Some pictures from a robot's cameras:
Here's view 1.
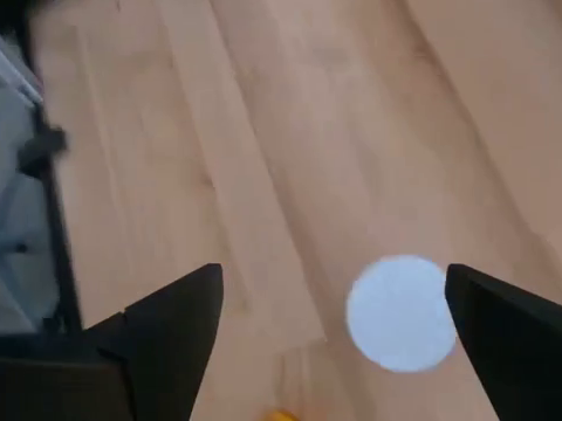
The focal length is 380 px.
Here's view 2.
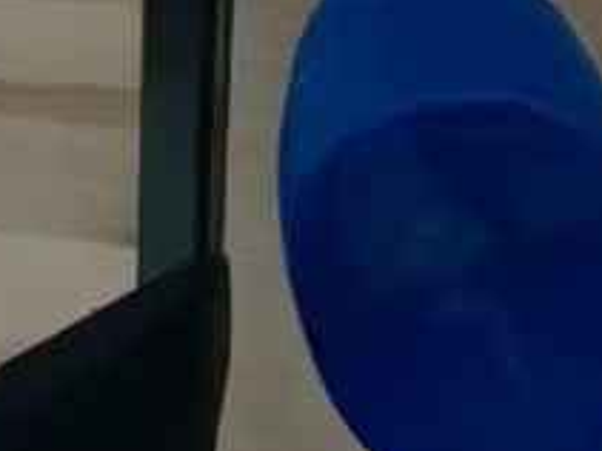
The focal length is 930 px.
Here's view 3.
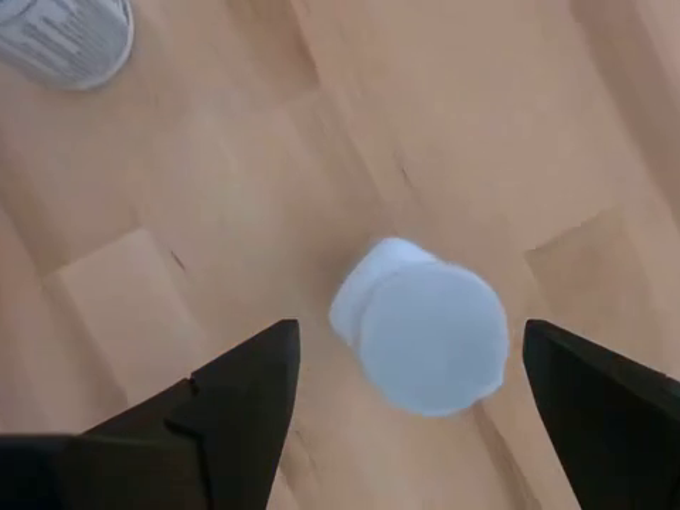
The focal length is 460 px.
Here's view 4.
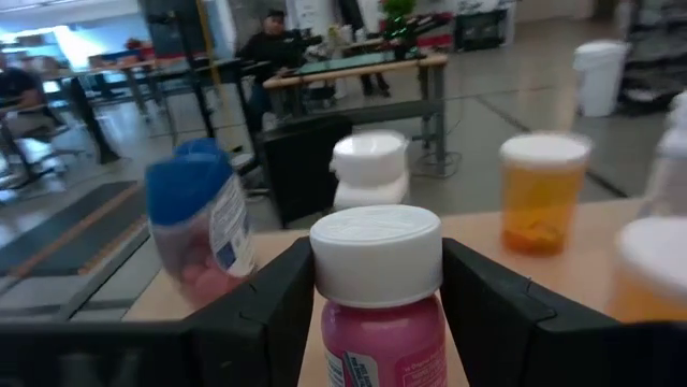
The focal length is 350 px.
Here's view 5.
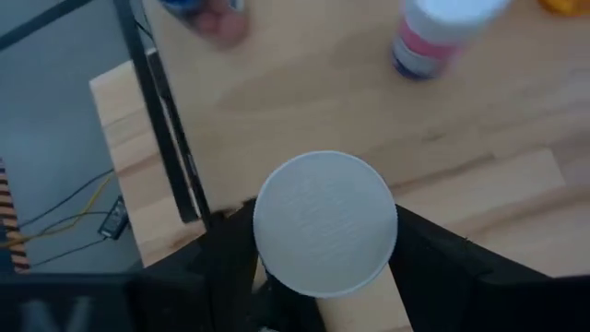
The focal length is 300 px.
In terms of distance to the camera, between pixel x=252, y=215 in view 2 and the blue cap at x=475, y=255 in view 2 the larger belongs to pixel x=252, y=215 in view 2.
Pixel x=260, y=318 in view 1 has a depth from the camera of 266 millimeters.
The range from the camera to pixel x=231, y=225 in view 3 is 197 millimeters.
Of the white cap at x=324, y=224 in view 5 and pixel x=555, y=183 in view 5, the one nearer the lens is the white cap at x=324, y=224 in view 5.
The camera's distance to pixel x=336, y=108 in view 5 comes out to 202 millimeters.
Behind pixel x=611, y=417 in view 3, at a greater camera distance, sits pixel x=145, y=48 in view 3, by 121 millimeters.
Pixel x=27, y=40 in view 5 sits 1529 millimeters from the camera.
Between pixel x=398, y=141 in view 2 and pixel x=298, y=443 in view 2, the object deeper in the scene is pixel x=298, y=443 in view 2.
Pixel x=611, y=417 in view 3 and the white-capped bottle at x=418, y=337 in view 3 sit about 45 millimeters from each other.
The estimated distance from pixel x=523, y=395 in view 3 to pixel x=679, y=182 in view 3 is 120 millimeters.
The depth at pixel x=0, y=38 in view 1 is 382 millimeters.
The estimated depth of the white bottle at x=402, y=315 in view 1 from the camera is 144 millimeters.
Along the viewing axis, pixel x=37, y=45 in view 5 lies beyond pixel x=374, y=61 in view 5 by 1316 millimeters.
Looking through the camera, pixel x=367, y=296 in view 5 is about 336 millimeters away.
